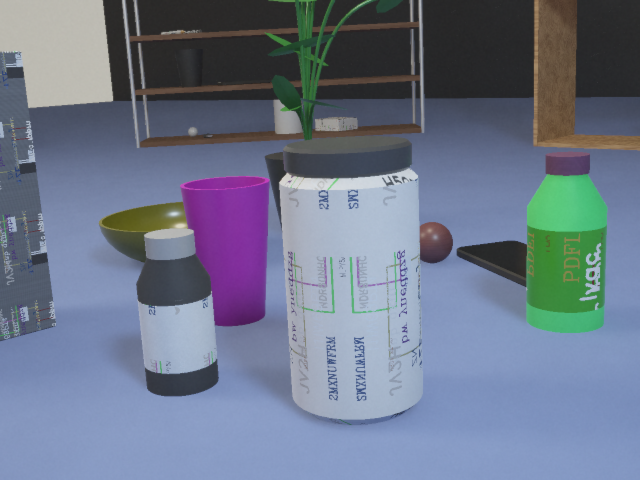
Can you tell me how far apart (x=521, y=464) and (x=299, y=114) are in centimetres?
57.2

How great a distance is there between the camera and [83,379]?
521 mm

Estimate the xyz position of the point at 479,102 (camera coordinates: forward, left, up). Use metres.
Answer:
(3.290, -0.660, 0.569)

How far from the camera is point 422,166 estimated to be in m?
1.452

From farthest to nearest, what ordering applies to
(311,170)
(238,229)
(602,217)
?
(238,229), (602,217), (311,170)

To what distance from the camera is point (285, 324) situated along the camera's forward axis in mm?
610

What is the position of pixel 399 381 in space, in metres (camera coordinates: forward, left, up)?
(0.431, -0.043, -0.077)

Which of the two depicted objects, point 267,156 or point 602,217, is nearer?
point 602,217

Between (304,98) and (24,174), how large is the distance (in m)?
0.377

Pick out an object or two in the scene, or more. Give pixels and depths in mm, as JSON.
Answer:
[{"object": "bottle", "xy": [566, 248], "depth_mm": 547}, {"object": "ball", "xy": [434, 242], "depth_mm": 746}]

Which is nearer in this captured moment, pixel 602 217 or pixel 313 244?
pixel 313 244

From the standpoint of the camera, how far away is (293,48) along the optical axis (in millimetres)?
872

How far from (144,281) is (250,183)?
18.1 centimetres

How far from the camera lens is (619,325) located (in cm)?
57.0

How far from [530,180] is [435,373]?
79.4 centimetres

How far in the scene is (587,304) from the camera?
21.89 inches

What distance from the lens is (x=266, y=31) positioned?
2035 mm

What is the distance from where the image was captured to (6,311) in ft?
1.983
